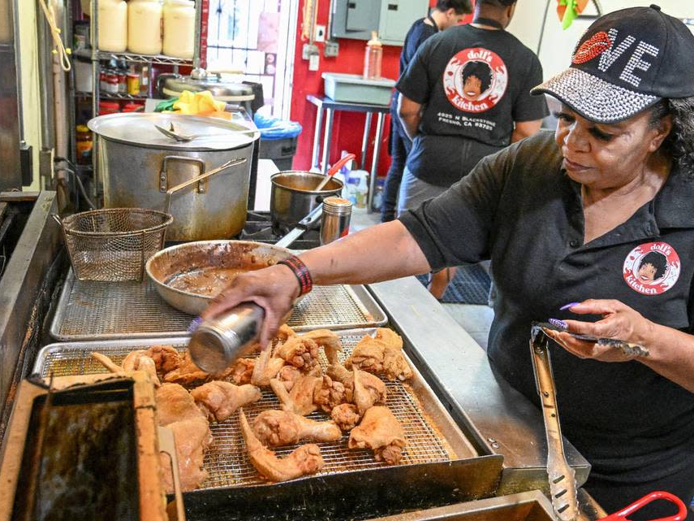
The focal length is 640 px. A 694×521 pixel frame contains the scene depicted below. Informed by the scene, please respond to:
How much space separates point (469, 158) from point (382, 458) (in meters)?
2.99

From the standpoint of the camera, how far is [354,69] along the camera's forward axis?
24.5ft

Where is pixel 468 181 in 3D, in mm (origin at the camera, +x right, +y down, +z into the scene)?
(342, -221, 1776)

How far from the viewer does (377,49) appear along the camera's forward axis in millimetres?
7027

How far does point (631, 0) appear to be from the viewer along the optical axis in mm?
5666

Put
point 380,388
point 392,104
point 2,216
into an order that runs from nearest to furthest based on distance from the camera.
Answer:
point 380,388 → point 2,216 → point 392,104

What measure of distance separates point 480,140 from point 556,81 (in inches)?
101

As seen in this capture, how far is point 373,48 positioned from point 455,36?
3530 millimetres

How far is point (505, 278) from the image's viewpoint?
5.53 feet

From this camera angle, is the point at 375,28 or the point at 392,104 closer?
the point at 392,104

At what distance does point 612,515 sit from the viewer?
1.11m

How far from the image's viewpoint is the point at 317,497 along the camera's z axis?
3.71 feet

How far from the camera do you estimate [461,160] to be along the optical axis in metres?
4.03

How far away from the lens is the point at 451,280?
5.38 m

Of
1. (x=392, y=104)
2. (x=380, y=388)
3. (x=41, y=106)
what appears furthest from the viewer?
(x=392, y=104)

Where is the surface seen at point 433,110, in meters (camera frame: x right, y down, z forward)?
(0.54, -0.93, 3.93)

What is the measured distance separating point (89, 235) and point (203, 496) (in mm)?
985

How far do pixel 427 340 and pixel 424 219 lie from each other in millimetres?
335

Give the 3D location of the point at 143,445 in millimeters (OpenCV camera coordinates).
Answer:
(-227, 206, 718)

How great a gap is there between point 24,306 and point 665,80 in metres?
1.45

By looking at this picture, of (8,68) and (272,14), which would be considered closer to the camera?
(8,68)

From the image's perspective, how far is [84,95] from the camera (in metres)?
4.71

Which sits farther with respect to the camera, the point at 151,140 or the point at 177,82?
the point at 177,82
